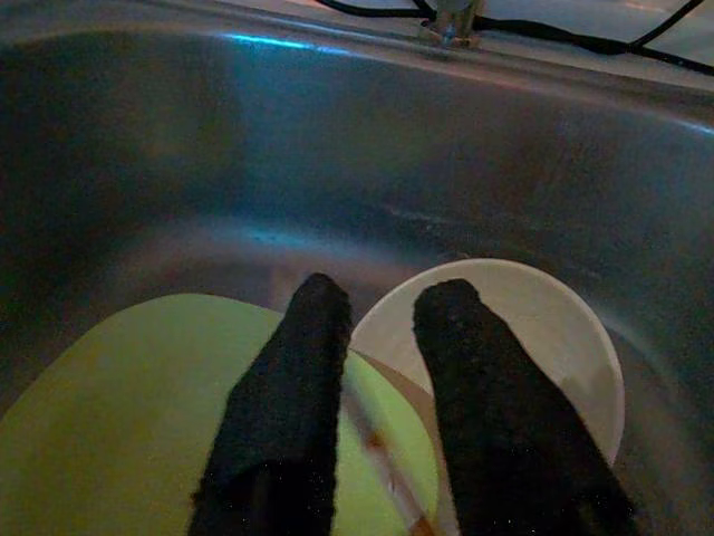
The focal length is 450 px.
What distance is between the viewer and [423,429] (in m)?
0.251

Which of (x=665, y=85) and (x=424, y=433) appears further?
(x=665, y=85)

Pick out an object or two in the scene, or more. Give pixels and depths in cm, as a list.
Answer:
- plate (134, 391): 25.8 cm

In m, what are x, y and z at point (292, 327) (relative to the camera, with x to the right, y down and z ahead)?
(-0.012, 0.012, 0.080)

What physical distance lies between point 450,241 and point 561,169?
97 mm

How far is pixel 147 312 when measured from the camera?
11.73 inches

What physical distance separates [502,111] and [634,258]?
14.5cm

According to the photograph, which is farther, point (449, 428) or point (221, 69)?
point (221, 69)

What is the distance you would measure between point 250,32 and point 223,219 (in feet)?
0.443

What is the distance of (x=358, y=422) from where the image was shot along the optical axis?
0.807 ft

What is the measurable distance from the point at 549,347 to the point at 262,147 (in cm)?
23.2

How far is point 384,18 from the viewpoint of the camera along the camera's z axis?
1.130 feet

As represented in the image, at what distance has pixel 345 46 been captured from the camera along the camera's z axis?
0.969 feet

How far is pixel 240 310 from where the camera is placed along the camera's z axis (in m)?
0.313

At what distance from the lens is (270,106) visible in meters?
0.310

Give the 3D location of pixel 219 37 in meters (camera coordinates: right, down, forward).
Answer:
(-0.090, -0.145, 0.289)

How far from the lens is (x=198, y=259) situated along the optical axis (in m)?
0.340
